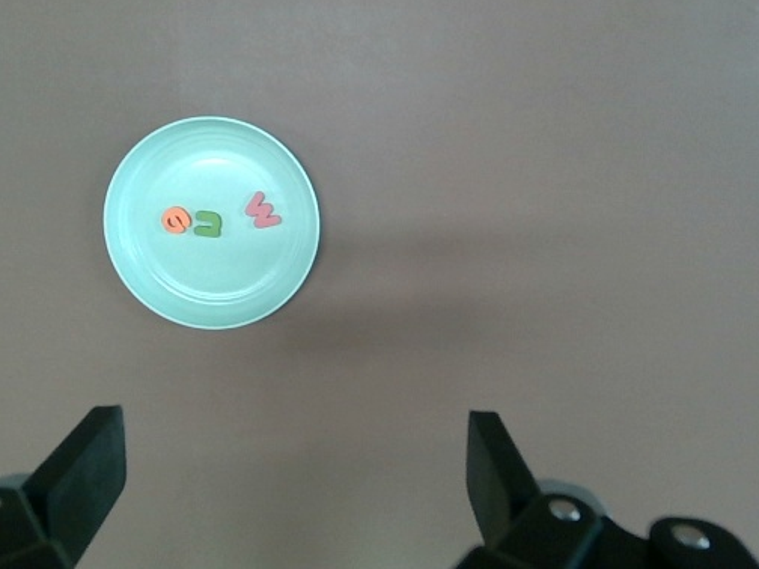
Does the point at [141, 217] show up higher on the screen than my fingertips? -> Yes.
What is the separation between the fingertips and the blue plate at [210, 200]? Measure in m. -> ~0.408 m.
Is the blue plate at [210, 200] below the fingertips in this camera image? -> No.
